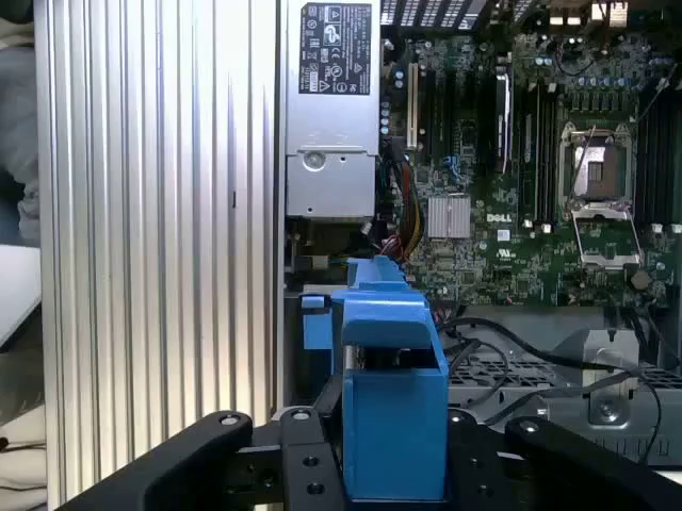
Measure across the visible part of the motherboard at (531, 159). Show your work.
Real span ≈ 27.8 cm
Opposite edges: (531, 35), (531, 303)
Span in the image = 303 - 35 = 268 px
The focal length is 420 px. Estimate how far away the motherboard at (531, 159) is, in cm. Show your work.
Depth = focal length · real span / span in the image = 420 · 27.8 / 268 = 43.6 cm
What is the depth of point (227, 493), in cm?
10.4
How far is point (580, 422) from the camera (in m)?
0.369
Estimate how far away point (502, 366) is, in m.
0.436
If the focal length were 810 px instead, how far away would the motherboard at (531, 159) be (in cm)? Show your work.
Depth = focal length · real span / span in the image = 810 · 27.8 / 268 = 84.0 cm
